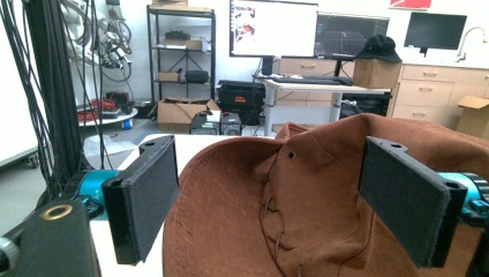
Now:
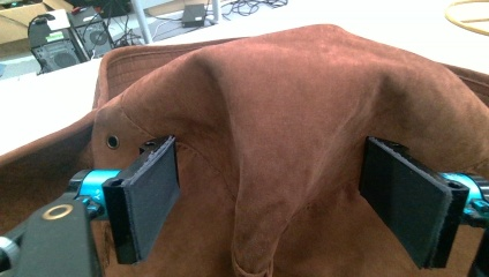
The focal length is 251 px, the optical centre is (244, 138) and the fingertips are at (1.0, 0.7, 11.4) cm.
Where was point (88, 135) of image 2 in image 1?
[277, 150]
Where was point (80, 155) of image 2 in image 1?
[262, 163]
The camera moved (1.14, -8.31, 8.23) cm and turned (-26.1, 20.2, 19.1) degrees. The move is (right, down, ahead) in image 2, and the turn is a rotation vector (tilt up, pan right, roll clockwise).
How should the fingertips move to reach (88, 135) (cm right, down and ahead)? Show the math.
In image 1: (277, 150)
Lens distortion: small
Without the rotation = (277, 150) rotated by (26.1, -20.2, -19.1) degrees = (168, 33)
Shift in y = 33 - 135 = -102 px
Pixels from centre = 33 - 138 = -105 px
Depth = (focal length * move down - pixels from centre * move ahead) / shift = (251 * (-8.31) - (-105) * 8.23) / (-102) = (-2085.81 - (-864.15)) / (-102) = -1221.66 / (-102) = 12.0 cm
Right of the camera = (x - centre x) * depth / focal length = (88 - 244) * 12.0 / 251 = -7.5 cm
Down from the camera = (y - centre y) * depth / focal length = (135 - 138) * 12.0 / 251 = -0.1 cm
Offset = (right, down, depth) - fingertips = (-7.5, -0.1, 12.0) - (1.0, 0.7, 11.4) = (-8.5, -0.8, 0.6) cm
If I closed now, would that point be between the fingertips? no
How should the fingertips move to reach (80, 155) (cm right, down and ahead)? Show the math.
In image 1: (262, 163)
Lens distortion: small
Without the rotation = (262, 163) rotated by (26.1, -20.2, -19.1) degrees = (157, 52)
Shift in y = 52 - 155 = -103 px
Pixels from centre = 52 - 138 = -86 px
Depth = (focal length * move down - pixels from centre * move ahead) / shift = (251 * (-8.31) - (-86) * 8.23) / (-103) = (-2085.81 - (-707.78)) / (-103) = -1378.03 / (-103) = 13.4 cm
Right of the camera = (x - centre x) * depth / focal length = (80 - 244) * 13.4 / 251 = -8.8 cm
Down from the camera = (y - centre y) * depth / focal length = (155 - 138) * 13.4 / 251 = 0.9 cm
Offset = (right, down, depth) - fingertips = (-8.8, 0.9, 13.4) - (1.0, 0.7, 11.4) = (-9.8, 0.2, 2.0) cm
If I closed now, would that point be between the fingertips? no
